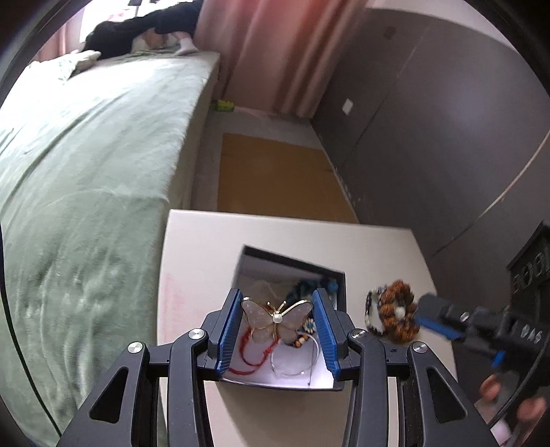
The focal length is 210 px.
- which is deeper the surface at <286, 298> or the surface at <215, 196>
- The surface at <215, 196>
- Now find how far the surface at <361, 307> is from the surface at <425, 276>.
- ~17.9 cm
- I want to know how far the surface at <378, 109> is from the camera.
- ~82.6 cm
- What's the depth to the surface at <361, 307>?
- ~24.8 cm
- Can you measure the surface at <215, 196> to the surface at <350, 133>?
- ~84.1 cm
